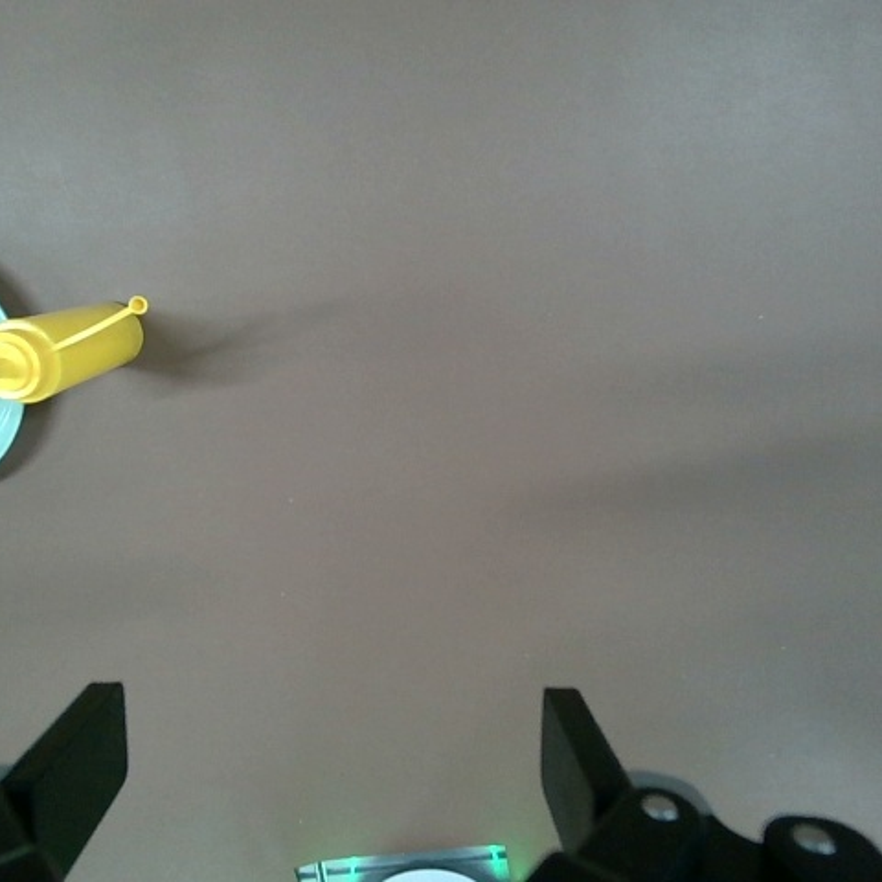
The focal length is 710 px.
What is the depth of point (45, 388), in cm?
39.9
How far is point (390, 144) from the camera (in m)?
0.49
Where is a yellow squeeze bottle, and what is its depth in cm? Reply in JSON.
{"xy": [28, 359], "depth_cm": 38.4}
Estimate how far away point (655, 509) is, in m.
0.56
